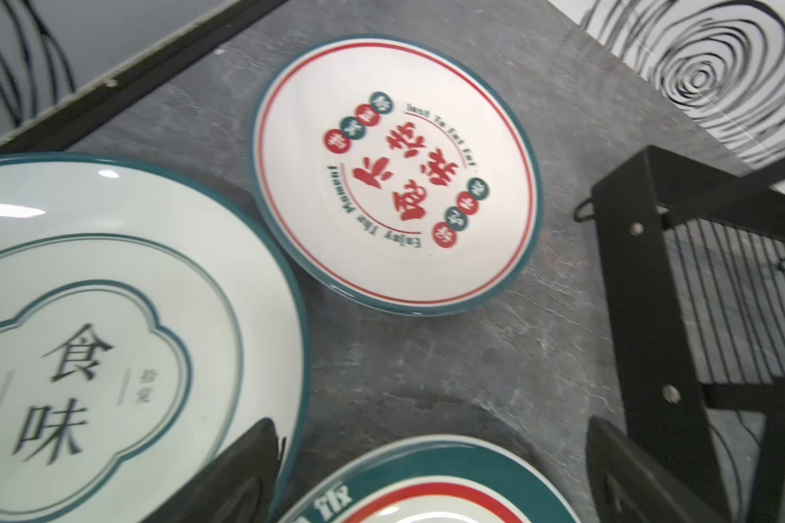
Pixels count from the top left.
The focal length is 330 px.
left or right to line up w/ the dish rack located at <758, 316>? Right.
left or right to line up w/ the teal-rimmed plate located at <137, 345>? Left.
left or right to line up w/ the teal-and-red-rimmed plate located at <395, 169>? Left.
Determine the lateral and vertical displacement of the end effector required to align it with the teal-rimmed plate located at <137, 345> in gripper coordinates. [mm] Left 141 mm / down 23 mm.
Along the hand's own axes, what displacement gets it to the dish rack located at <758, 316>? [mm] Right 316 mm / down 117 mm / forward 192 mm.
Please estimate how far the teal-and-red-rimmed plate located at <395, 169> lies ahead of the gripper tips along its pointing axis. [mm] 172 mm.
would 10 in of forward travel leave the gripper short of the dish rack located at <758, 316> No.
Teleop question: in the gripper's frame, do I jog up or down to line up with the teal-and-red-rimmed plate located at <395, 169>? Up.
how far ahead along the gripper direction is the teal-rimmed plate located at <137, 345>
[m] 0.06 m.
